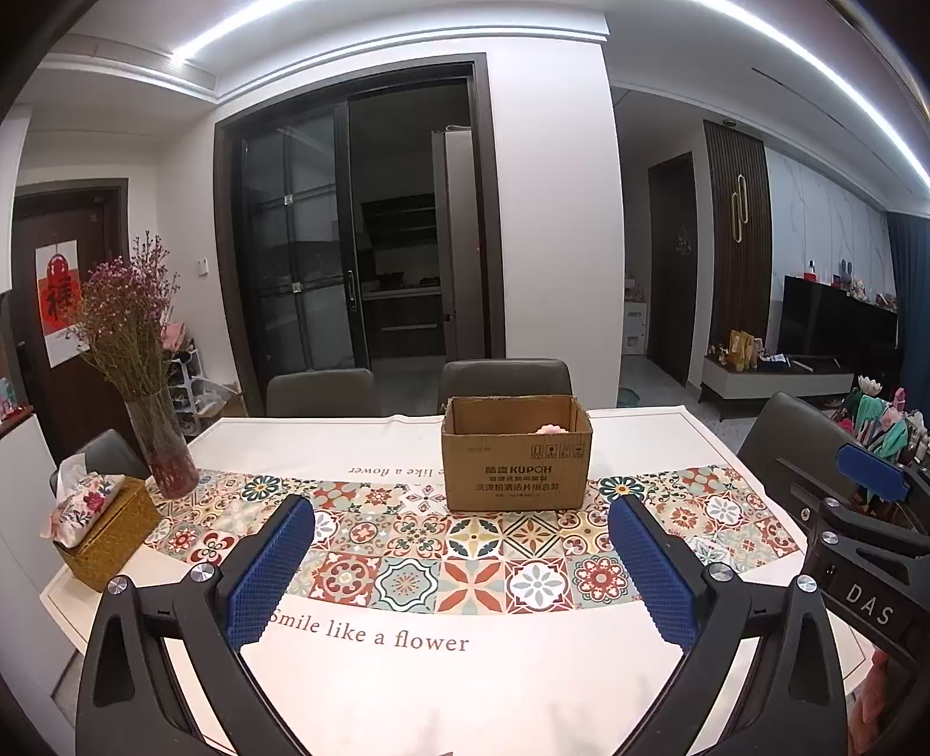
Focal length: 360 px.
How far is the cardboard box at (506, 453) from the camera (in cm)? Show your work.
Physical size ≈ 22.2 cm
Endpoints: (443, 455), (590, 452)
Size in pixels = √((590 − 443)² + (455 − 452)²) = 147 px
Distance = focal length × physical size / size in pixels = 360 × 22.2 / 147 = 54.4 cm
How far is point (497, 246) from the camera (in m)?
1.493
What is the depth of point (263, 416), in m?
2.016
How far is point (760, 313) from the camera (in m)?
2.108
